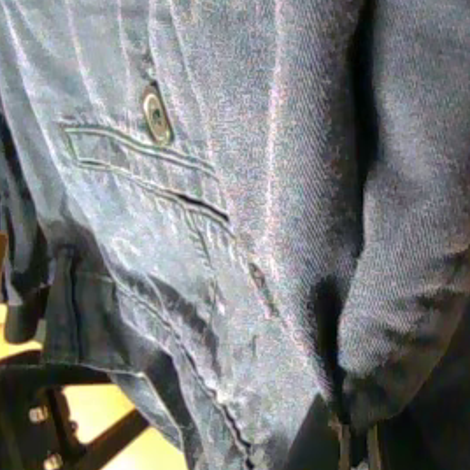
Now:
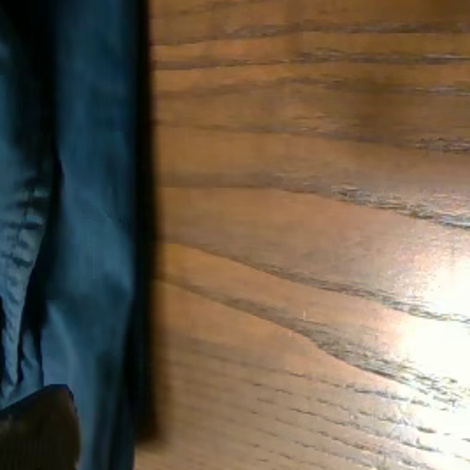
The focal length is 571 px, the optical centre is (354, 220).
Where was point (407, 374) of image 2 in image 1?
out of view
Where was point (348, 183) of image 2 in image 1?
out of view
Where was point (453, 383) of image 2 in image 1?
out of view
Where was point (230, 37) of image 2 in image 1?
out of view
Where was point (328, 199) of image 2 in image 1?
out of view
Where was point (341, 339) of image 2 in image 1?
out of view
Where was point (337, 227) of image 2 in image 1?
out of view
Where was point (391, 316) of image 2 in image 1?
out of view
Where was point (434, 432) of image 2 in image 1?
out of view
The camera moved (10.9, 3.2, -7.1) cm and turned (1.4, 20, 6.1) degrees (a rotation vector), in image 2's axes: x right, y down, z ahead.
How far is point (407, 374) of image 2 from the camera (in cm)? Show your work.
In image 1: out of view, so can't triangulate
Depth by eye ≈ 14.3 cm
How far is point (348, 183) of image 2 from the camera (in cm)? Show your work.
In image 1: out of view, so can't triangulate
Depth by eye ≈ 13.5 cm
